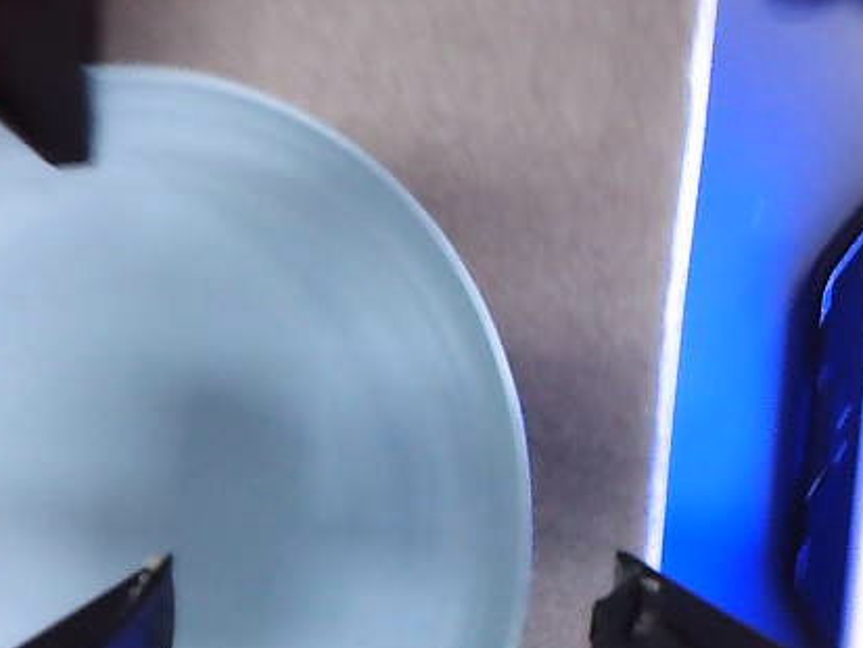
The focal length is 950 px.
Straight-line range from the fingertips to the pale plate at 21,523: 14.1 centimeters.
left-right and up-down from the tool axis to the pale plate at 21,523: Left: 9.3 centimeters, down: 4.2 centimeters.
